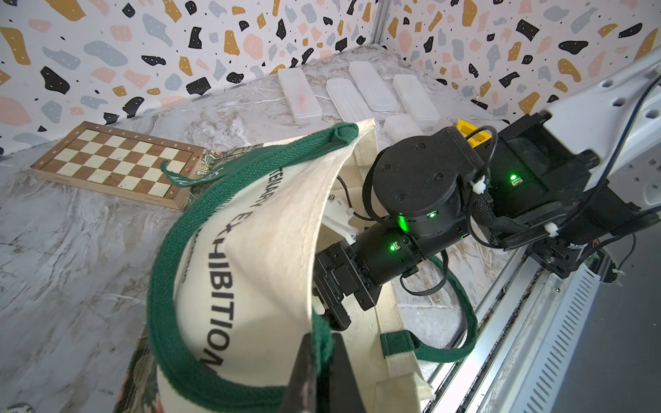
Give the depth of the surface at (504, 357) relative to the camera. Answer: About 0.344 metres from the camera.
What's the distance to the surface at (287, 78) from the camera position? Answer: I'd say 0.628 metres.
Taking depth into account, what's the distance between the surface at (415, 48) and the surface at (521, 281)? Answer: I get 0.768 metres.
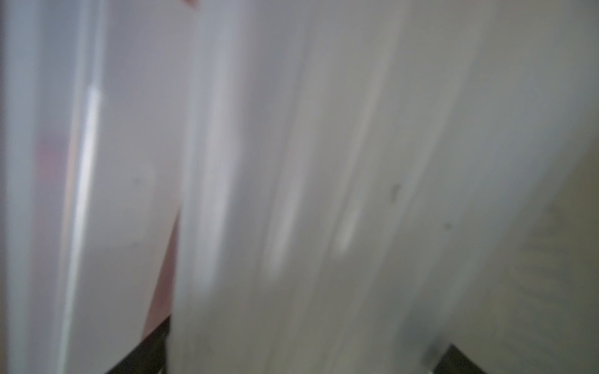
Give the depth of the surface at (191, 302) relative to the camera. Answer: About 0.099 metres from the camera.
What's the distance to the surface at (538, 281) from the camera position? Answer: I'd say 0.074 metres.
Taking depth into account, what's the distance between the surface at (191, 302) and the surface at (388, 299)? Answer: I get 0.086 metres.
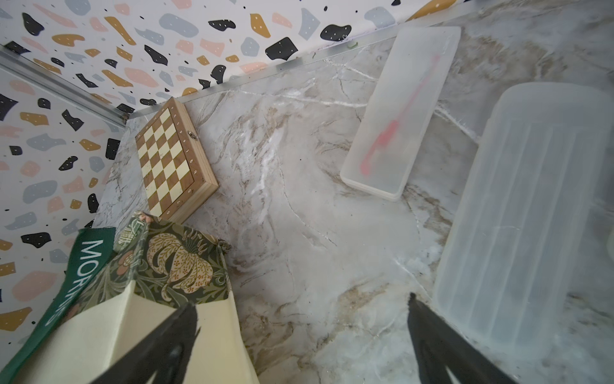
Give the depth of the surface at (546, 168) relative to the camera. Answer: About 0.189 metres from the camera.
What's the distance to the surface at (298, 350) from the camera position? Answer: I'd say 0.236 metres.
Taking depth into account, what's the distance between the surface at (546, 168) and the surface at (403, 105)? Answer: I get 0.139 metres.
